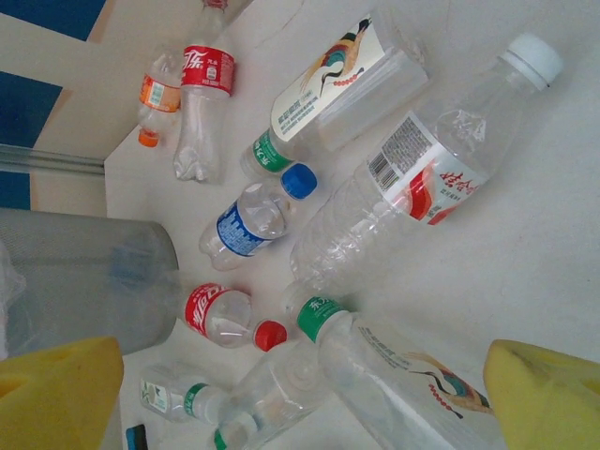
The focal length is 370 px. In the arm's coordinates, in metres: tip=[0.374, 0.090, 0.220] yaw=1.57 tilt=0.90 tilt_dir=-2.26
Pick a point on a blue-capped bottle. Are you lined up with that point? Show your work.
Blue-capped bottle: at (257, 219)
Going straight down, the gripper lands at: (521, 290)
Error right in the image ≈ -0.211 m
Error up in the image ≈ 0.053 m
Image right, in the arm's axes = (cos(yaw), sin(yaw)) = (cos(1.57), sin(1.57)) = (0.001, 1.000)
Image up, in the arm's axes = (-sin(yaw), cos(yaw)) = (-1.000, 0.001)
Move = error right × image right + error up × image up = -0.211 × (0.001, 1.000) + 0.053 × (-1.000, 0.001) = (-0.053, -0.211) m
Target = tip + move = (0.374, 0.090) + (-0.053, -0.211) = (0.321, -0.121) m
Length of the move = √((-0.053)² + (-0.211)²) = 0.218 m
Lined up (within 0.02 m)? 0.218 ≥ 0.02, so no
